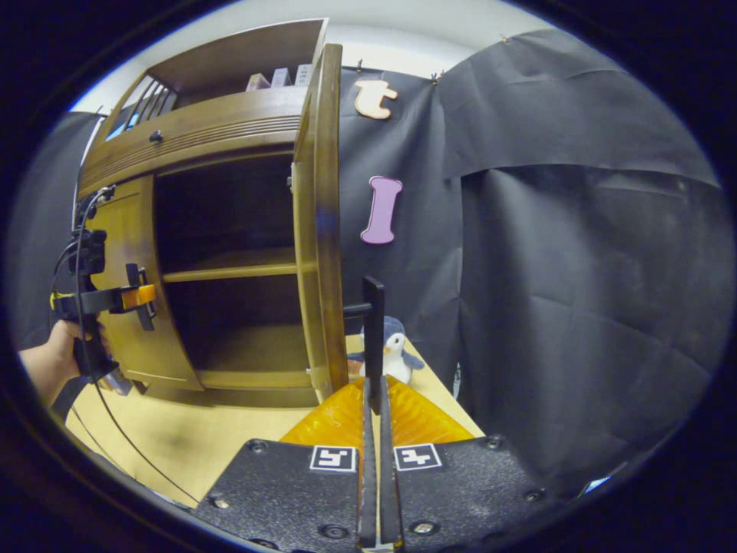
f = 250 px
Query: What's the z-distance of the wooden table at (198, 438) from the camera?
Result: Approx. 34.1 cm.
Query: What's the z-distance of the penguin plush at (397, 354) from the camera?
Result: Approx. 54.2 cm.
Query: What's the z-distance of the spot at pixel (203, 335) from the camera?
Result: Approx. 63.1 cm.
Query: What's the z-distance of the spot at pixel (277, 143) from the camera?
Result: Approx. 30.9 cm.
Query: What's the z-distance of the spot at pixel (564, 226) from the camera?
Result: Approx. 46.9 cm.
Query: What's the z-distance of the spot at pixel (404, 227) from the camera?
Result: Approx. 104.1 cm.
